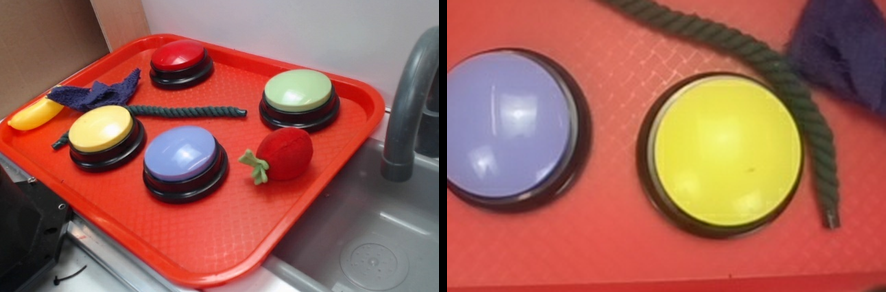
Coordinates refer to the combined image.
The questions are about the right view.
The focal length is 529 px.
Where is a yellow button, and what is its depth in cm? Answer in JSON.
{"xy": [725, 154], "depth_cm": 25.3}
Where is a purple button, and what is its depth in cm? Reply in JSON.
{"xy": [503, 125], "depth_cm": 25.8}
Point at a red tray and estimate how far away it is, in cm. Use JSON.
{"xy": [644, 272], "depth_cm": 28.9}
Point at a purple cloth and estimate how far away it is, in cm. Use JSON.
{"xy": [868, 58], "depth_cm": 26.6}
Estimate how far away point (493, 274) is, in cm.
28.7
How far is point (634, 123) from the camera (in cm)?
29.2
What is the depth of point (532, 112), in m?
0.26
